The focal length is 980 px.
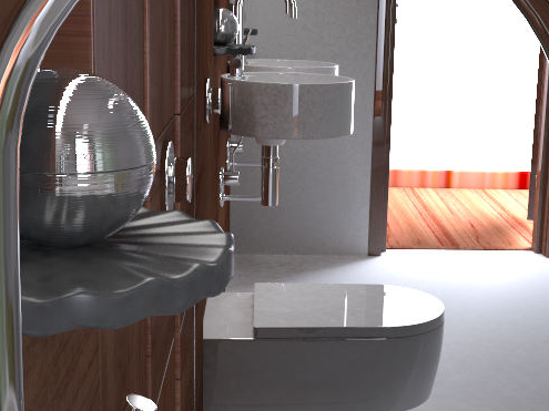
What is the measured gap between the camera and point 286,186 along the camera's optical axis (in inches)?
67.0

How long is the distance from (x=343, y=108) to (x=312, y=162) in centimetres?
11

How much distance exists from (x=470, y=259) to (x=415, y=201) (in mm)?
149

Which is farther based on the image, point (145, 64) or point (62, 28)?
point (145, 64)

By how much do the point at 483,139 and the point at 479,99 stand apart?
70mm

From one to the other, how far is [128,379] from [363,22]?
884 mm

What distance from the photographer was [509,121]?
5.52 feet

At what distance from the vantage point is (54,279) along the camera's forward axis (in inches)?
20.3

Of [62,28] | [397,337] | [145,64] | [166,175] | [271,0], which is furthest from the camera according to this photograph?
[397,337]

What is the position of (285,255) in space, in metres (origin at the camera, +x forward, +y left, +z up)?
(1.73, -0.02, -0.09)

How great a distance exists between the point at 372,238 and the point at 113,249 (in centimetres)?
118

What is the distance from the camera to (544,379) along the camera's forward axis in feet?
5.86

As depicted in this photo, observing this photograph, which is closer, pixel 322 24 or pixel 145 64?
pixel 145 64

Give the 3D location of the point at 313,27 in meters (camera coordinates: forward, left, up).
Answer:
(1.64, -0.07, 0.30)

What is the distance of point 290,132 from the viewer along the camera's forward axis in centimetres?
168

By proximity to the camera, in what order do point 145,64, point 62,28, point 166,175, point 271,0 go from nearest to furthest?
point 62,28 → point 145,64 → point 166,175 → point 271,0

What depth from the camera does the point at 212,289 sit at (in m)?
0.55

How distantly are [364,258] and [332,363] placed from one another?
204 mm

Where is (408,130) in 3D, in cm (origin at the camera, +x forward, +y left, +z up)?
(168, -23, 13)

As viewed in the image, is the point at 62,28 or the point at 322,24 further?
the point at 322,24

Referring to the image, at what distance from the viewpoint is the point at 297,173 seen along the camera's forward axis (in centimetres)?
170

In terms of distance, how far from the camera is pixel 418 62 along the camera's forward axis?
1658 millimetres

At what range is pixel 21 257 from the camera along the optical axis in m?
0.56
